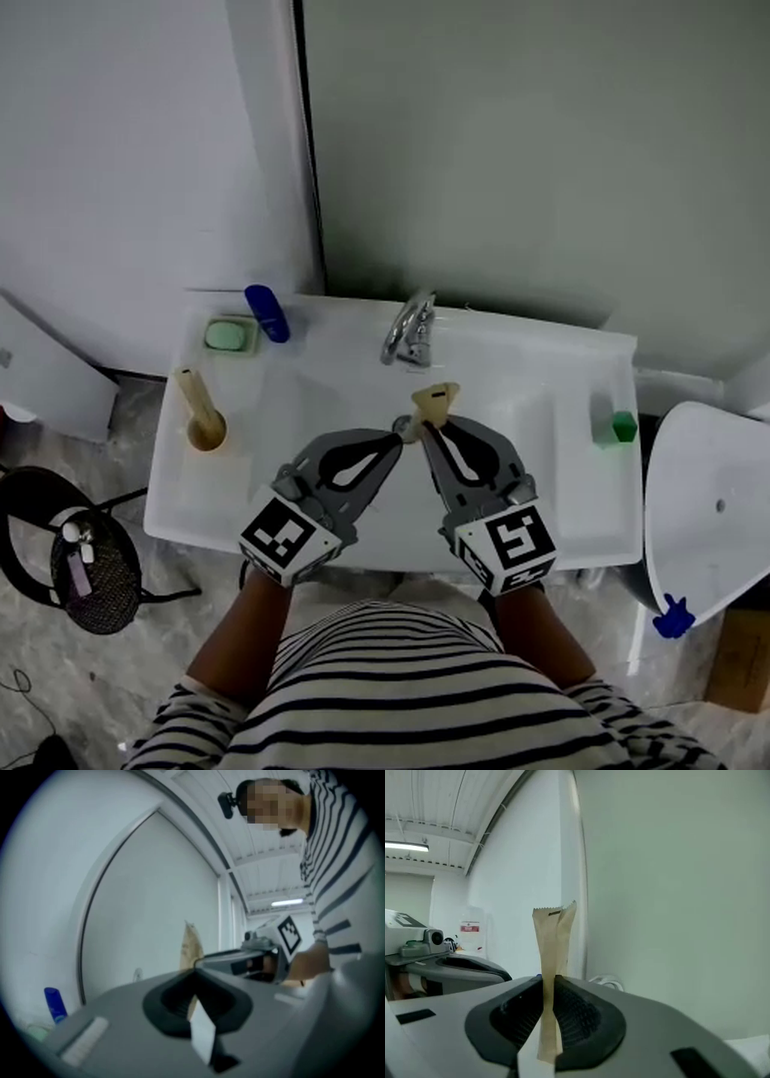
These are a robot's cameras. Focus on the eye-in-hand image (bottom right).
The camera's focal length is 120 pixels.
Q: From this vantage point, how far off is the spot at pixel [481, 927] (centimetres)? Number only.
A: 99.8
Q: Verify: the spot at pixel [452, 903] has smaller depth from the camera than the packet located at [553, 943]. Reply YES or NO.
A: NO
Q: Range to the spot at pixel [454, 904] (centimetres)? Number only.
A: 243.2
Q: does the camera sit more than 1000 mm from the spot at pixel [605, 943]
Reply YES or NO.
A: NO
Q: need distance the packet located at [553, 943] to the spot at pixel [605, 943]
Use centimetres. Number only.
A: 46.9
